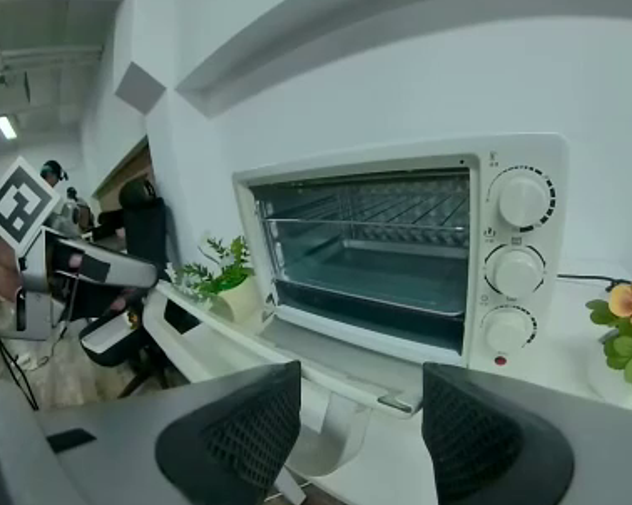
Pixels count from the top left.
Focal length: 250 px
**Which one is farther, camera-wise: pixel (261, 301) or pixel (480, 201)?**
Pixel (261, 301)

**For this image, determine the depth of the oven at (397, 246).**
48 cm

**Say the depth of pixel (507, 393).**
6 cm

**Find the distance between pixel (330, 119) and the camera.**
71 cm

